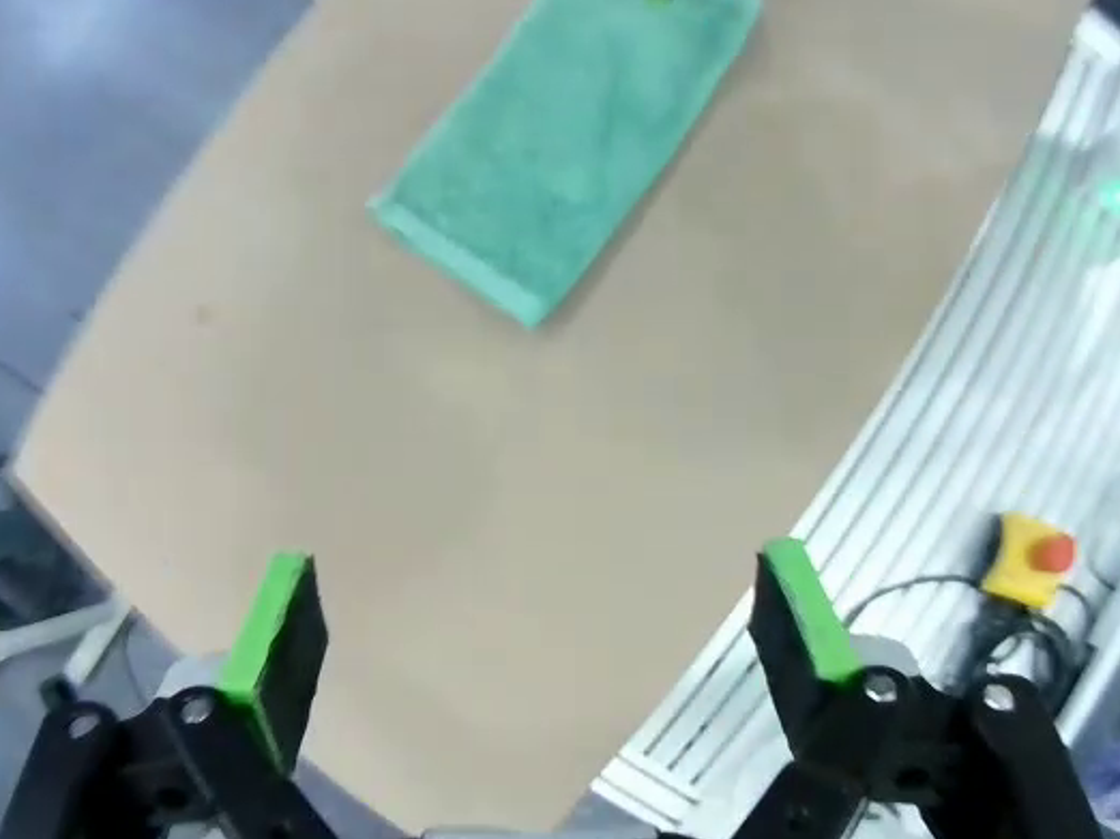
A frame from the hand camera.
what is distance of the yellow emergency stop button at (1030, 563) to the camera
61.3 centimetres.
